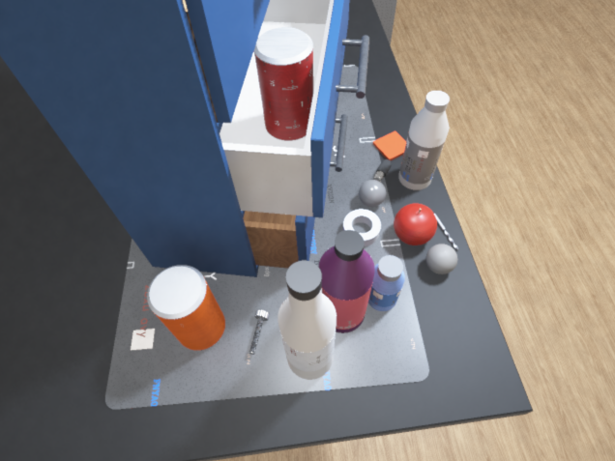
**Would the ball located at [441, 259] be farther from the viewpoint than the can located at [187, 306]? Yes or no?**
Yes

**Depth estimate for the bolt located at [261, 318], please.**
Approximately 565 mm

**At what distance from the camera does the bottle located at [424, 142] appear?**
Approximately 602 mm

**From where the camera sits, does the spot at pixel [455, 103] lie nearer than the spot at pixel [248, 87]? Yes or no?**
No

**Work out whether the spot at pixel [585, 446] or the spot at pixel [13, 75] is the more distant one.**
The spot at pixel [585, 446]

